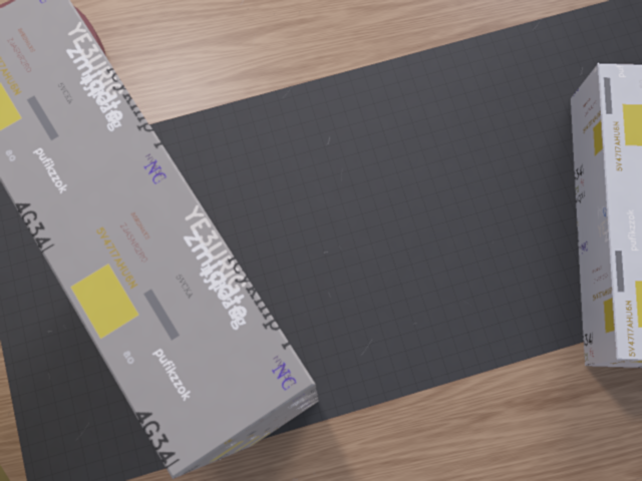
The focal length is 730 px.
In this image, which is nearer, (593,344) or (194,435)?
(194,435)

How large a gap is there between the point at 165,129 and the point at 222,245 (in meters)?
0.344

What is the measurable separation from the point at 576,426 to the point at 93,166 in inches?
16.11

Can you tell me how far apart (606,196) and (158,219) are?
0.355 meters

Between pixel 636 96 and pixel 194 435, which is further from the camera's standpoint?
pixel 636 96

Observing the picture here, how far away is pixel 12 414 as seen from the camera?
53.3 cm

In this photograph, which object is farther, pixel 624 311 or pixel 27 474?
pixel 27 474

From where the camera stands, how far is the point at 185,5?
0.613 m

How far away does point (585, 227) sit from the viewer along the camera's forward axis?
1.800 ft

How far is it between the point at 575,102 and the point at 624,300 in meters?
0.175

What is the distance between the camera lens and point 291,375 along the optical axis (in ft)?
0.839

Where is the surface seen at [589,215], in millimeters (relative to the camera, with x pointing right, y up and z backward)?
(200, 18, -541)

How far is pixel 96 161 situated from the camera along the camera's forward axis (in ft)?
0.901

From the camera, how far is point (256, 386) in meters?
0.255

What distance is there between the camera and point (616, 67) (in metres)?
0.531

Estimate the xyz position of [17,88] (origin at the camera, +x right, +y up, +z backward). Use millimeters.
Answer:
(-118, 59, -282)

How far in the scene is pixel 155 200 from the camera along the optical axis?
27.1 centimetres
